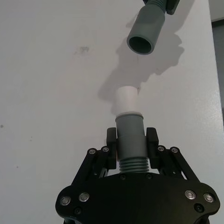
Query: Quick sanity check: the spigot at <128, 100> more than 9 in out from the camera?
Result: No.
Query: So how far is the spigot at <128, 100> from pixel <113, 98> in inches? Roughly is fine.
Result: About 3 in.
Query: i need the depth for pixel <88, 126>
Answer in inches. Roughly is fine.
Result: I'd estimate 10 in.
